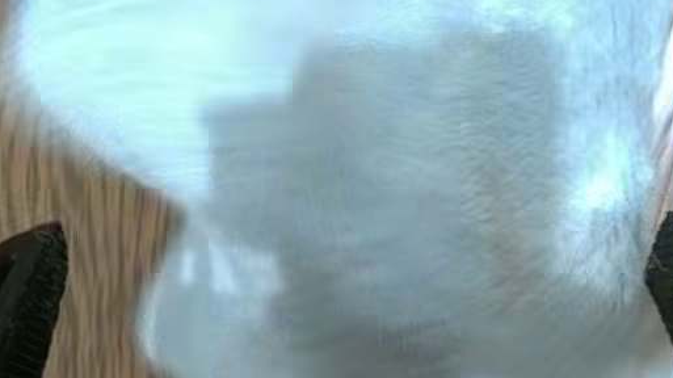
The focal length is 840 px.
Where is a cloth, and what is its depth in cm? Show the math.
Pixel: (373, 72)
Opposite edges: (38, 123), (653, 150)
Apparent span = sqrt((653 - 38)^2 + (150 - 123)^2) = 616 px
Physical span: about 18.0 cm
Depth = focal length * physical span / apparent span = 840 * 18.0 / 616 = 24.5 cm
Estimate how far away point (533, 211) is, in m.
0.23
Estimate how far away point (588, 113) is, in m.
0.23
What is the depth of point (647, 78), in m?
0.23
